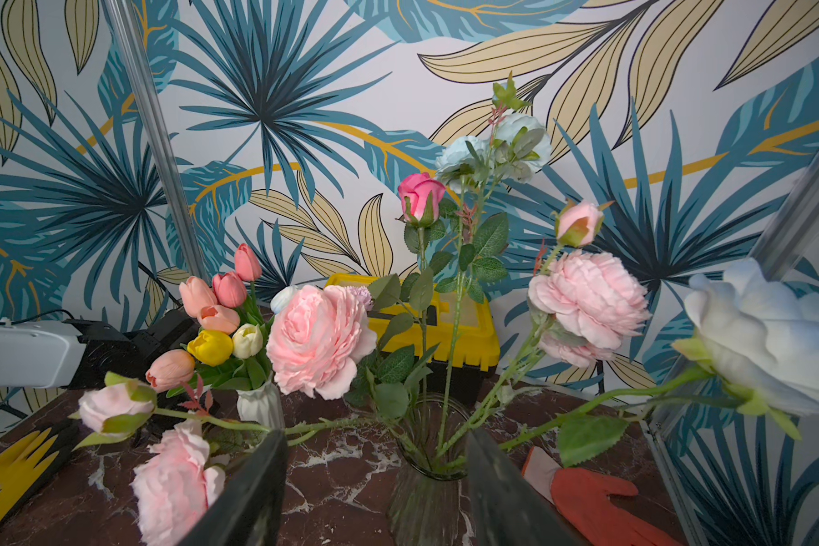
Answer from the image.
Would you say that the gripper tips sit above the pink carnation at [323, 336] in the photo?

No.

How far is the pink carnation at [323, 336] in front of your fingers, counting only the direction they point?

4 in.

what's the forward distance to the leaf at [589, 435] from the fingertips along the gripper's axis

3 in.

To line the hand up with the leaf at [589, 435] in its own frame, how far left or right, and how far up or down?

6 in right and 4 in down.

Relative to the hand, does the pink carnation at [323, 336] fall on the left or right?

Left.

